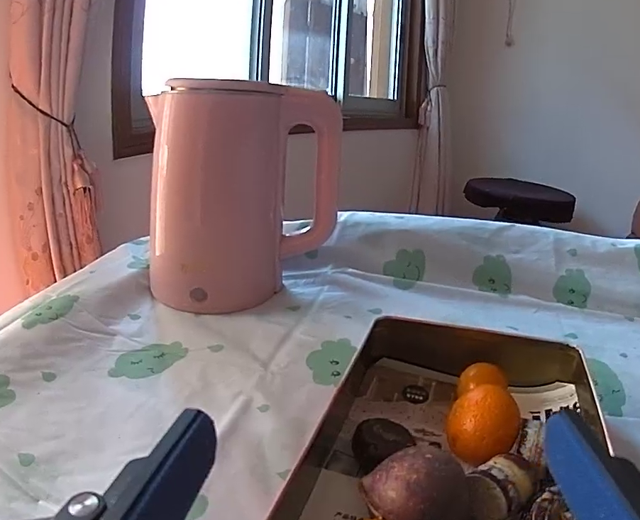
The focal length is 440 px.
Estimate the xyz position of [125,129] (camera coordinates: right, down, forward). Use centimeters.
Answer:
(-50.3, -33.7, 100.2)

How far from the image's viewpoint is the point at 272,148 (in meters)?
0.39

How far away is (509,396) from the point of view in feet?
0.71

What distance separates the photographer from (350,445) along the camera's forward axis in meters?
0.24

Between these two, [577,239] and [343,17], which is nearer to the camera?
[577,239]

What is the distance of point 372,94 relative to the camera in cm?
217.7

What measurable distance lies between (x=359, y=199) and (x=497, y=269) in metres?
1.60

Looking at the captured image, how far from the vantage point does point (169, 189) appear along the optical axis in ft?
1.23

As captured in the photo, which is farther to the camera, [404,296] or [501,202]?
[501,202]

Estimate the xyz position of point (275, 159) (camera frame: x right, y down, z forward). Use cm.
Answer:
(-4.3, -9.3, 39.7)

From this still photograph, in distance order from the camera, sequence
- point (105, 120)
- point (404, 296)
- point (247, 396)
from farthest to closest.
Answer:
point (105, 120) > point (404, 296) > point (247, 396)

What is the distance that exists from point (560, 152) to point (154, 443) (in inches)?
101.68

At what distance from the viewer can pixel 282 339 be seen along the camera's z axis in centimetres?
35.6

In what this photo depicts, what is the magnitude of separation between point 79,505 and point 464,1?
289.2 centimetres

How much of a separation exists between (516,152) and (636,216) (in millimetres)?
830

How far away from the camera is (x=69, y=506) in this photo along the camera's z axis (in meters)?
0.07

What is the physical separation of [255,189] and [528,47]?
8.082ft

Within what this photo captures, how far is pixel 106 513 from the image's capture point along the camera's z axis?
0.217ft

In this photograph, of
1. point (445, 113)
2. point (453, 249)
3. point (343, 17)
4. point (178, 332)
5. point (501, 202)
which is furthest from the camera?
point (445, 113)

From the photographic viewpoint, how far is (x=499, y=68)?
2.27 meters

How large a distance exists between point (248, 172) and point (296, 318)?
5.47 inches

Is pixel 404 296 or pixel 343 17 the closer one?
pixel 404 296

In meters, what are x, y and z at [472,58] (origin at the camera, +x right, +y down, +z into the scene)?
(0.888, -1.252, 2.329)
